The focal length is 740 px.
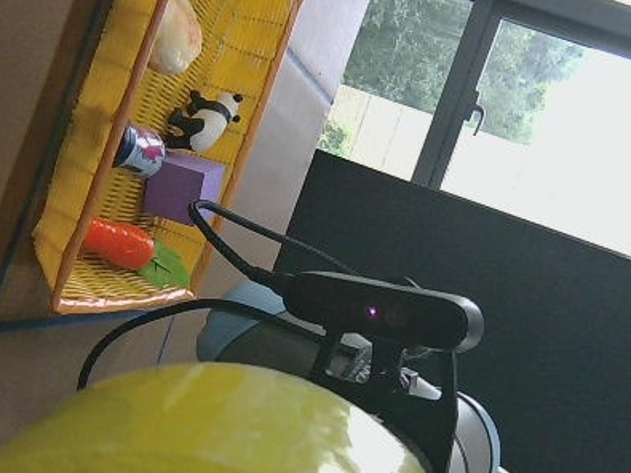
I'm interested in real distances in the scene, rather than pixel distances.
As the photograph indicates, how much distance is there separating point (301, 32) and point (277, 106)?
0.115 meters

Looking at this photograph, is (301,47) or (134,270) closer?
(134,270)

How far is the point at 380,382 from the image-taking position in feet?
1.195

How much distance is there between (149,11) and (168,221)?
0.294 m

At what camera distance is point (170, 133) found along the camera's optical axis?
818 mm

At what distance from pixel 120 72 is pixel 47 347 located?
292mm

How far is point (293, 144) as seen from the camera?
4.211ft

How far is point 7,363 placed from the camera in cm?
69.8

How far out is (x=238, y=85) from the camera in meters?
0.881

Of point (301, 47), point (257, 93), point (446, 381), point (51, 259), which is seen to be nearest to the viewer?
point (446, 381)

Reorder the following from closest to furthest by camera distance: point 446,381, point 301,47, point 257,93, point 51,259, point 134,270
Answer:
1. point 446,381
2. point 51,259
3. point 134,270
4. point 257,93
5. point 301,47

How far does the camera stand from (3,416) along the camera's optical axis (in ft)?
2.371

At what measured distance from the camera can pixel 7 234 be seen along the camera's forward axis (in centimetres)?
63.4

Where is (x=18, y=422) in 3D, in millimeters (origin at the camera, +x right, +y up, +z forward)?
(-290, -183, 750)

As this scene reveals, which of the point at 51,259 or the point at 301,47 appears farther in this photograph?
the point at 301,47

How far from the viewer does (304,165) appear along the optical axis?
4.612 ft

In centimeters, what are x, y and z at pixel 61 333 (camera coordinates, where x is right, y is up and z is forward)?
(-25.5, -9.8, 77.1)

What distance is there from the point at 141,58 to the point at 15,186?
145mm

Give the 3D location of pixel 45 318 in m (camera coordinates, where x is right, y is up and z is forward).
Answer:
(-0.257, -0.079, 0.733)

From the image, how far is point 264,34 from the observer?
2.877ft

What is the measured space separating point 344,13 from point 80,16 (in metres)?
0.746

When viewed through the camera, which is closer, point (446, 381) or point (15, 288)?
point (446, 381)

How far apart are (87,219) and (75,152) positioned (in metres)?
0.066
